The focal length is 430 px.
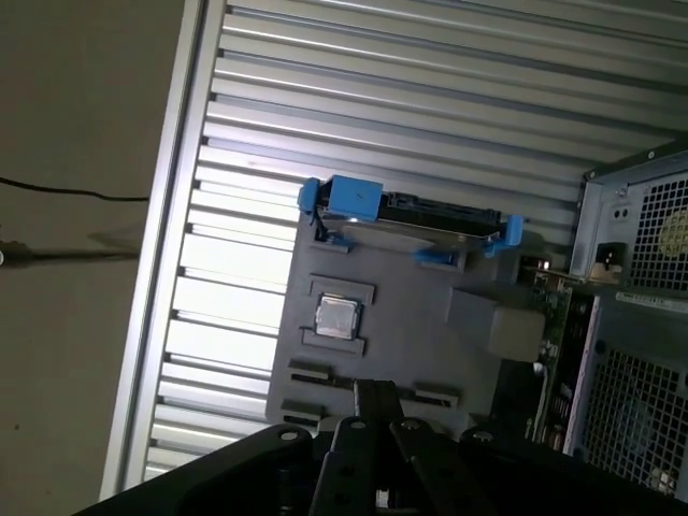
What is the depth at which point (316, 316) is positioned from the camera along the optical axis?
0.361 metres

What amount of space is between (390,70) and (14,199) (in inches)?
49.78

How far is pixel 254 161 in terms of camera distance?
378mm

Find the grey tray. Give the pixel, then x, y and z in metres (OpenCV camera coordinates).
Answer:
(420, 332), at (0.066, 0.061, 0.371)

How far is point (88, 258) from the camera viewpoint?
24.67 inches

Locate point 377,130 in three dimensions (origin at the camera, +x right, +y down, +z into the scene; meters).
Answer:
(0.029, -0.118, 0.377)

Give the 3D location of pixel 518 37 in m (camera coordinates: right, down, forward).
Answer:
(0.155, -0.202, 0.376)

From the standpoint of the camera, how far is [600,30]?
14.79 inches

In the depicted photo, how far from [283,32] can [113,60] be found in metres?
1.061

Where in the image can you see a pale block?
(513, 328)

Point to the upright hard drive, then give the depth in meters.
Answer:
[440,205], 0.225 meters

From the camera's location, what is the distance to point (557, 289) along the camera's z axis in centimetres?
29.6

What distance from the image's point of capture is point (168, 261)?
0.378m

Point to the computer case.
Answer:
(634, 376)

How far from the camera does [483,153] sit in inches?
14.85

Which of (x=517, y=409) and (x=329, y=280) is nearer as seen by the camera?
(x=517, y=409)

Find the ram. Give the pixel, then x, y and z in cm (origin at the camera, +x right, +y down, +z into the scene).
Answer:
(557, 321), at (15.1, 4.2, 30.0)

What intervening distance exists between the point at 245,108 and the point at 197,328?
0.202m

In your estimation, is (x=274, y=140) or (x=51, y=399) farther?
(x=51, y=399)

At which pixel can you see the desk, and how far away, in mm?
(377, 108), 377 mm

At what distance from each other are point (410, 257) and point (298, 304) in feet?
0.346

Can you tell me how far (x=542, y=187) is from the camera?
1.237 feet

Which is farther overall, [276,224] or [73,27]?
[73,27]
